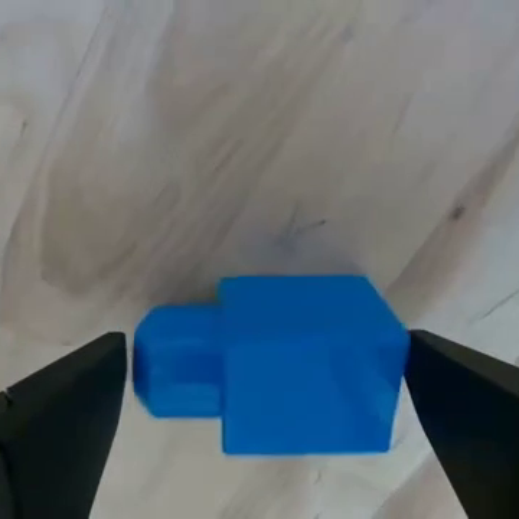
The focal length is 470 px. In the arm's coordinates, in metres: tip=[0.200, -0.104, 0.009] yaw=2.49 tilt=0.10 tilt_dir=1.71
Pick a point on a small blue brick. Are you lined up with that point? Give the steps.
Small blue brick: pixel (280, 359)
Spot straight below the gripper: (261, 345)
Error right in the image ≈ 0.002 m
Error up in the image ≈ 0.005 m, after correcting for the viewing angle (in raw pixels, the point is below the landing spot)
Image right, in the arm's axes = (cos(yaw), sin(yaw)) = (cos(2.49), sin(2.49)) = (-0.795, 0.606)
Image up, in the arm's axes = (-sin(yaw), cos(yaw)) = (-0.606, -0.795)
Move = error right · image right + error up · image up = 0.002 · (-0.795, 0.606) + 0.005 · (-0.606, -0.795) = (-0.005, -0.003) m
Target = tip + move = (0.200, -0.104) + (-0.005, -0.003) = (0.195, -0.107) m
Distance to move = √((-0.005)² + (-0.003)²) = 0.006 m
Lined up (within 0.02 m)? 0.006 < 0.02, so yes
